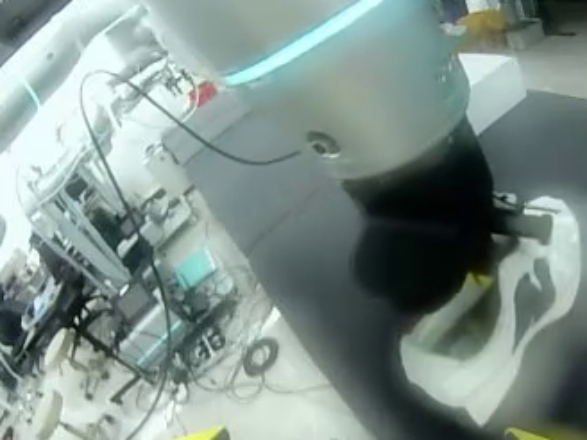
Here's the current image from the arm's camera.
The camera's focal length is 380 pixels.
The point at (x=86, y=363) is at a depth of 108.9 inches.
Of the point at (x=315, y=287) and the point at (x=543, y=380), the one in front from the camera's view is the point at (x=543, y=380).
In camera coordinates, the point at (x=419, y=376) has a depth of 10.7 inches.
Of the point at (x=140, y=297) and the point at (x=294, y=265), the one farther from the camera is the point at (x=140, y=297).
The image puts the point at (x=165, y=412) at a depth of 69.4 inches.
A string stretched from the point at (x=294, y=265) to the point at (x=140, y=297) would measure 63.4 inches.
